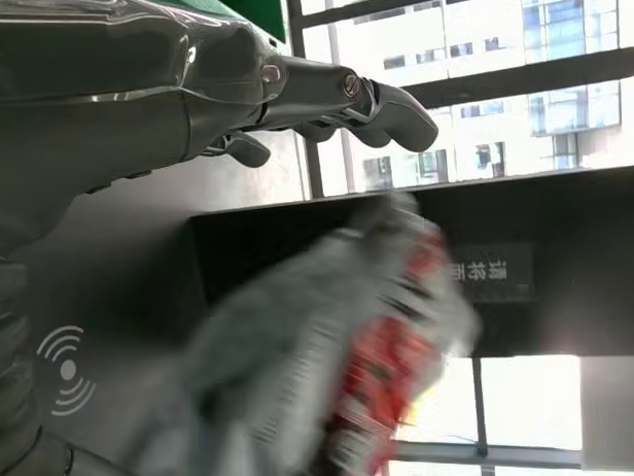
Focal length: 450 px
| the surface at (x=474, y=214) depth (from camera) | 38.4 cm |
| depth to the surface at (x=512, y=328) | 39.1 cm |
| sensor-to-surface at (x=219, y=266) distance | 45.6 cm |
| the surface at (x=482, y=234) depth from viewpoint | 38.5 cm |
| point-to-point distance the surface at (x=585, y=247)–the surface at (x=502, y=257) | 6.5 cm |
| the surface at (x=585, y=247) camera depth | 36.8 cm |
